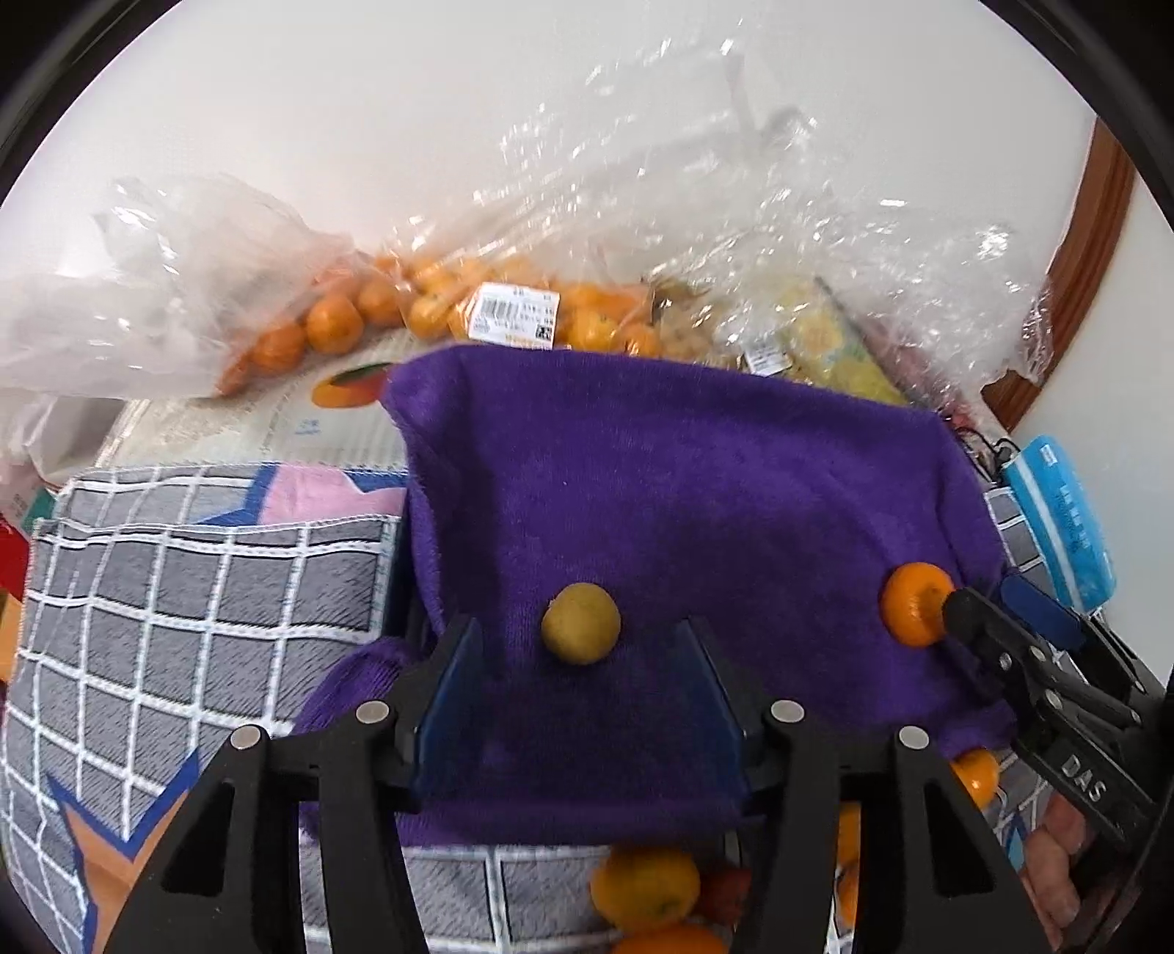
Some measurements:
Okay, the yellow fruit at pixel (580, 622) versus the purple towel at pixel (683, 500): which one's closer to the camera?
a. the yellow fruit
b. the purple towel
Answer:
a
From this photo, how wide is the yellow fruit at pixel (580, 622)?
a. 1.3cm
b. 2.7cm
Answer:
b
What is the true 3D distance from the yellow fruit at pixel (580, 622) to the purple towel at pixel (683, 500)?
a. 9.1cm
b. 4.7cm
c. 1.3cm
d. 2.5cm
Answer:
a
